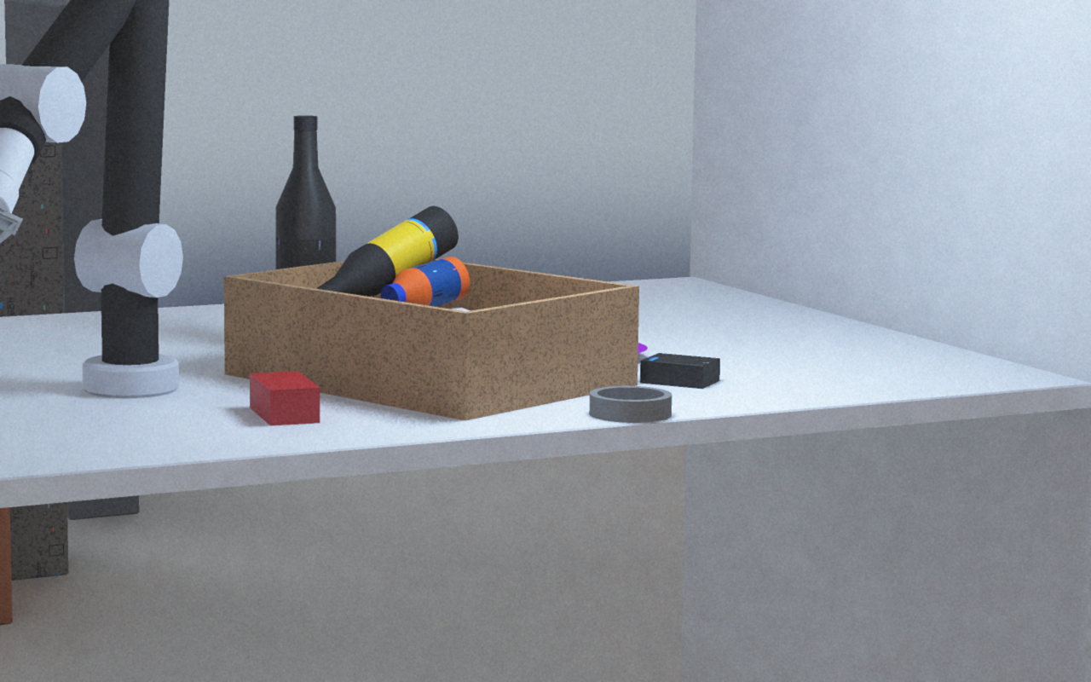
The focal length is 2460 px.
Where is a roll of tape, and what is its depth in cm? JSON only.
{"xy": [630, 404], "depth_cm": 271.2}
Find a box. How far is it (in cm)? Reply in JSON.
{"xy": [680, 370], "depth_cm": 292.7}
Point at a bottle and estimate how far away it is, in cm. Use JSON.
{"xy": [430, 283], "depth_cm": 294.3}
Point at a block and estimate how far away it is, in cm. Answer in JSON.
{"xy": [285, 398], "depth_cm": 267.5}
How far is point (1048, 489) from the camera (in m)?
3.08
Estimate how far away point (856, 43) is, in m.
3.41
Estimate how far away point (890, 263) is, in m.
3.37
